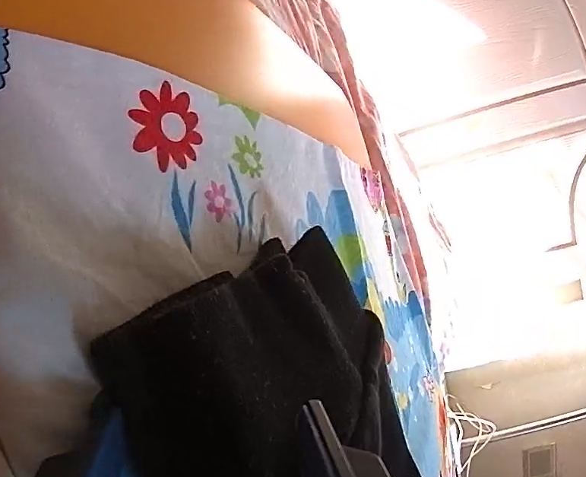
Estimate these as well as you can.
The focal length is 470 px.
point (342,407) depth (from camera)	17.1 cm.
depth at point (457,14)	97.7 cm.
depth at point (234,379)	12.9 cm.
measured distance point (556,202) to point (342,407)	95.4 cm.
